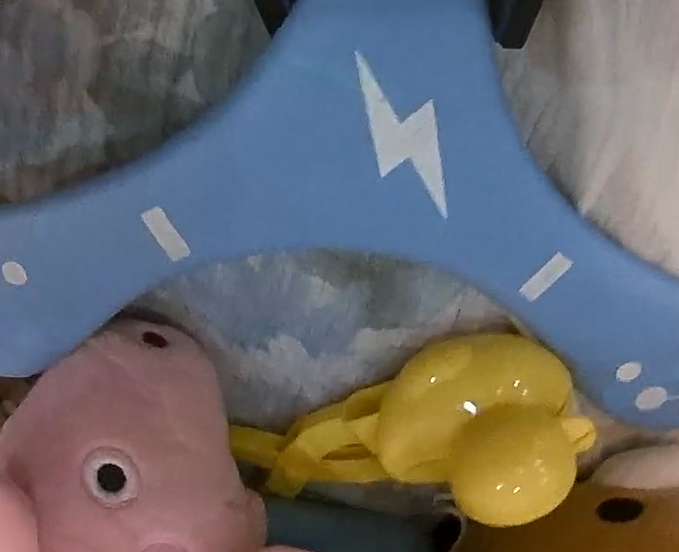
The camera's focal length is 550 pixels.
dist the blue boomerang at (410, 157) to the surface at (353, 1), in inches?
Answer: 1.3 inches.
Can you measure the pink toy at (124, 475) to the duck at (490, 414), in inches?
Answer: 3.8 inches.
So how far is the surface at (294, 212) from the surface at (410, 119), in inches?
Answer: 1.2 inches.
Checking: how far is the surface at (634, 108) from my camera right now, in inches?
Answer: 4.5 inches.
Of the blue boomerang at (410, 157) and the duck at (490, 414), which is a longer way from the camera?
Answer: The duck.
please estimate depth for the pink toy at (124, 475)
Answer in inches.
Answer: 5.2 inches.
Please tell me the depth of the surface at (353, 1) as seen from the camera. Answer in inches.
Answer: 3.5 inches.
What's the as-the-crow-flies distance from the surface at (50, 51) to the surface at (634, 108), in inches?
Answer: 6.5 inches.
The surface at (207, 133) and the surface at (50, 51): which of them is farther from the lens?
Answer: The surface at (50, 51).
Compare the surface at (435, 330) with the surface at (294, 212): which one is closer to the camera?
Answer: The surface at (294, 212).
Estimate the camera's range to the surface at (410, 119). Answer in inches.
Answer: 4.1 inches.
